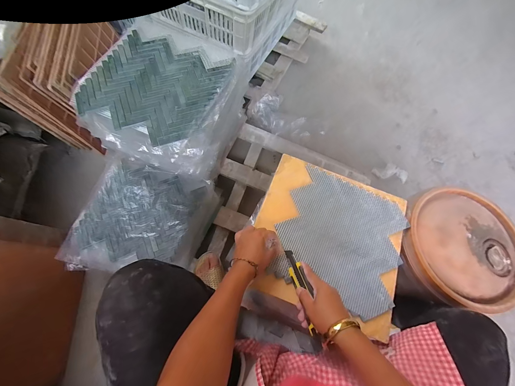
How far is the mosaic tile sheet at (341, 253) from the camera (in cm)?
50.5
